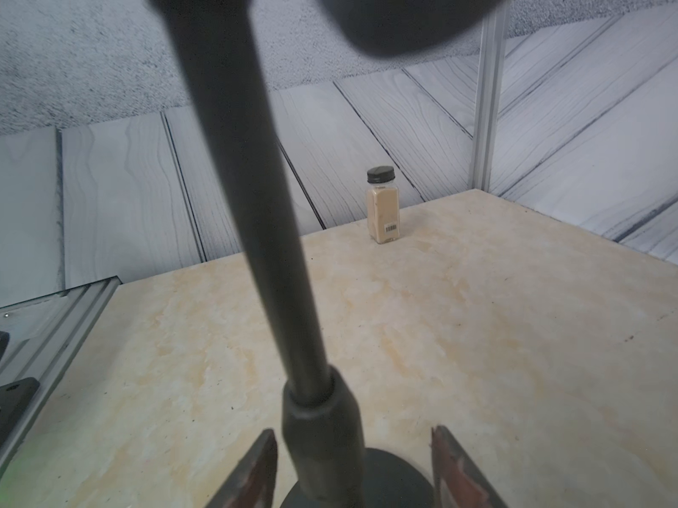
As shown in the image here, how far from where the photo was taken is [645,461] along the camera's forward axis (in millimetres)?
167

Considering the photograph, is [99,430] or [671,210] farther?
[671,210]

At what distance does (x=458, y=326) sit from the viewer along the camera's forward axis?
0.948 ft

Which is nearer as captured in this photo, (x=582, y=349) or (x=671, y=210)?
(x=582, y=349)

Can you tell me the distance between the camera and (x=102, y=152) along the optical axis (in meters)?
0.42

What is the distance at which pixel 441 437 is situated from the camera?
0.08 meters

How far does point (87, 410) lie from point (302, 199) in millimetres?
384

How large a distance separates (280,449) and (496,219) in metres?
0.45

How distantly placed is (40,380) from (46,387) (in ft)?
0.06

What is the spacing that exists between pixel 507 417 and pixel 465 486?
0.609 feet

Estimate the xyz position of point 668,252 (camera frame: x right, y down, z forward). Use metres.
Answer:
(0.430, -0.003, 0.346)

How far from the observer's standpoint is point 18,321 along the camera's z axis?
0.42 m

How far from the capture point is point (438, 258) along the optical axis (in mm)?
403

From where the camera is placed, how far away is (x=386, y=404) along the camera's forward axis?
0.759ft

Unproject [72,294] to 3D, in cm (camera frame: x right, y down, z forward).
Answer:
(-41.3, 5.9, 46.6)

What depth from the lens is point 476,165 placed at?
60.4cm

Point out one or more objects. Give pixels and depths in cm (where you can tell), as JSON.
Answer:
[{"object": "pole", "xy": [262, 219], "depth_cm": 5.0}, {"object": "thick sleeve", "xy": [323, 431]}, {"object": "spice bottle", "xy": [382, 207], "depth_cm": 44.2}]

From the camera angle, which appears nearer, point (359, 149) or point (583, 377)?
point (583, 377)
